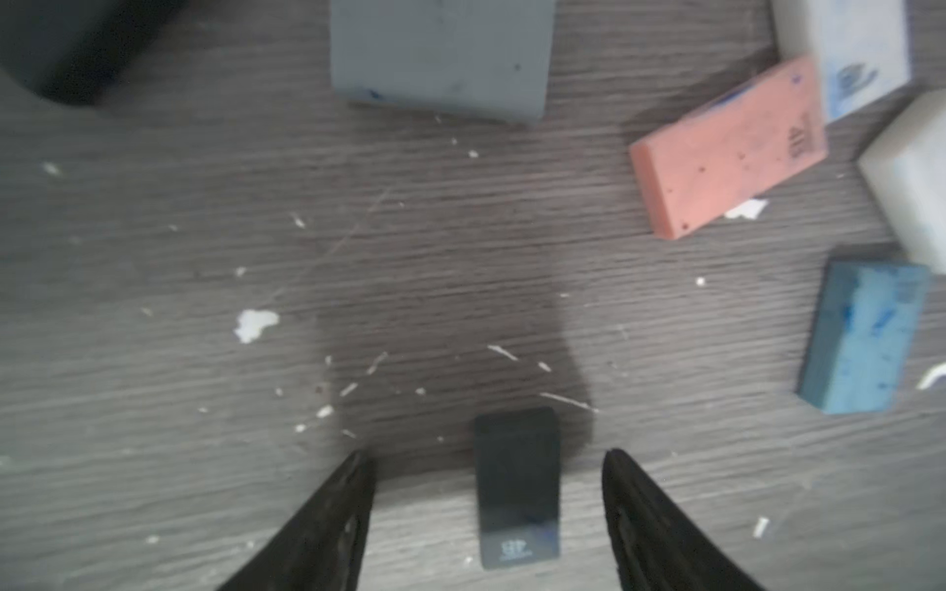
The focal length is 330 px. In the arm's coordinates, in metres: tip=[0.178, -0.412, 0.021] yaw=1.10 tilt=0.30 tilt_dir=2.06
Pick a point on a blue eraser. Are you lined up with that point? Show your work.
Blue eraser: pixel (872, 294)
Spot straight below the gripper: (481, 471)
Gap right in the image ≈ 0.112 m
Gap up in the image ≈ 0.047 m
Image right, in the arm's axes = (cos(yaw), sin(yaw)) = (cos(1.10), sin(1.10)) = (0.454, 0.891)
Image up, in the arm's axes = (-sin(yaw), cos(yaw)) = (-0.891, 0.454)
Move = gap right * image right + gap up * image up = 0.112 * (0.454, 0.891) + 0.047 * (-0.891, 0.454) = (0.009, 0.121) m
Target = tip + move = (0.178, -0.412) + (0.009, 0.121) = (0.187, -0.291) m
Distance to move = sqrt(0.009^2 + 0.121^2) = 0.121 m
Lined up (within 0.02 m)? 0.121 >= 0.02, so no
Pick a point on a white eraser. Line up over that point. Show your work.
White eraser: pixel (855, 33)
Spot straight below the gripper: (481, 471)
Gap right in the image ≈ 0.090 m
Gap up in the image ≈ 0.109 m
Image right, in the arm's axes = (cos(yaw), sin(yaw)) = (cos(1.10), sin(1.10)) = (0.454, 0.891)
Image up, in the arm's axes = (-sin(yaw), cos(yaw)) = (-0.891, 0.454)
Move = gap right * image right + gap up * image up = 0.090 * (0.454, 0.891) + 0.109 * (-0.891, 0.454) = (-0.056, 0.130) m
Target = tip + move = (0.178, -0.412) + (-0.056, 0.130) = (0.122, -0.282) m
Distance to move = sqrt((-0.056)^2 + 0.130^2) = 0.142 m
Lined up to begin with (within 0.02 m)? 0.142 >= 0.02, so no
